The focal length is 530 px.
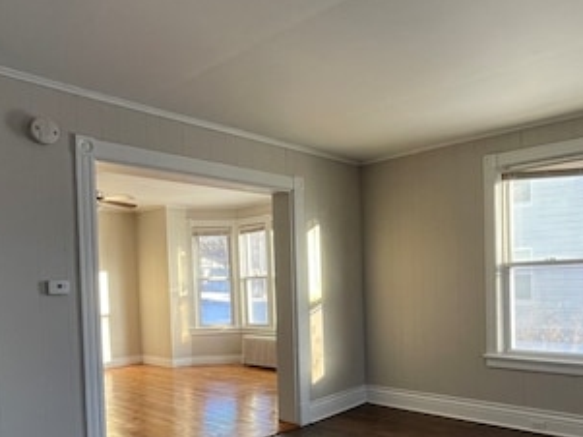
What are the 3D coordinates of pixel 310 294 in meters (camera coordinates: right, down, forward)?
(0.19, 0.73, 4.78)

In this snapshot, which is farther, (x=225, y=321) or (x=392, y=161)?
(x=225, y=321)

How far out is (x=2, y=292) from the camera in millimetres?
3028

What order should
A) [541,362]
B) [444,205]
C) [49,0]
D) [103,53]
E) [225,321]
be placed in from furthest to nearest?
[225,321] > [444,205] > [541,362] > [103,53] > [49,0]

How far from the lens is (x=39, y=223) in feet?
10.5

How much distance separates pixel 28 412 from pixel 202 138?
2.14 meters

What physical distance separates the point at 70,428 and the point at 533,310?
11.3 feet

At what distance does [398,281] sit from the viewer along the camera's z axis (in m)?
4.99

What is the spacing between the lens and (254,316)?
327 inches

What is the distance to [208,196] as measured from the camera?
750 cm

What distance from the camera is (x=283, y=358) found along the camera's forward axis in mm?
4637

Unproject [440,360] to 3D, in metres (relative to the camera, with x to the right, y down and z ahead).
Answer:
(1.37, 1.31, 4.56)

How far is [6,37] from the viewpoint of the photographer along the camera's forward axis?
281cm

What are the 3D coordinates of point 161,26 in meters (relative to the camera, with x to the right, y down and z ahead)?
(-0.57, -0.84, 2.65)

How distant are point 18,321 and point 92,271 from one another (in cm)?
51

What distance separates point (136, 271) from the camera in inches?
346

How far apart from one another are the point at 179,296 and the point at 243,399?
2.97 m

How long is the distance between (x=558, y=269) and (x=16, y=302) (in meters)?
3.72

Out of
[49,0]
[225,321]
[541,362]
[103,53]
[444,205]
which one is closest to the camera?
[49,0]

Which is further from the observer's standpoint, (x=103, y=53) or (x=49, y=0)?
(x=103, y=53)

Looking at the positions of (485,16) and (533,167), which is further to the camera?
(533,167)

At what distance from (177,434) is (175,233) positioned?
14.3ft

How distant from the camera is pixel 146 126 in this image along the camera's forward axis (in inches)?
148
